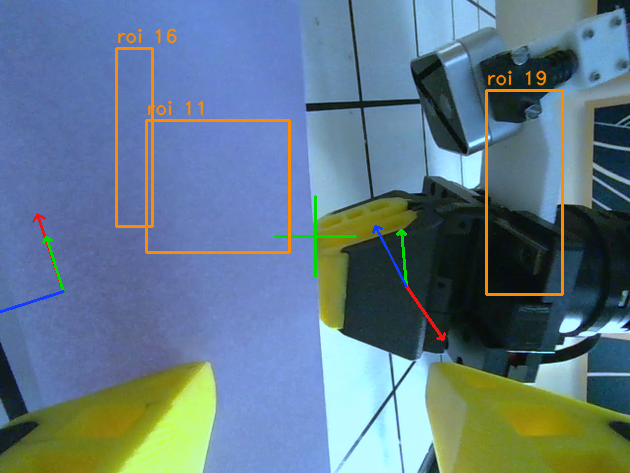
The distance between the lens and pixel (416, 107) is 30.3 cm.
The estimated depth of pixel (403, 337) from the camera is 15.7 cm.
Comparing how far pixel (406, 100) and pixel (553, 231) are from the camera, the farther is pixel (406, 100).
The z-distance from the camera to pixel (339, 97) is 21.3 cm.
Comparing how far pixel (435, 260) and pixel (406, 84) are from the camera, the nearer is pixel (435, 260).
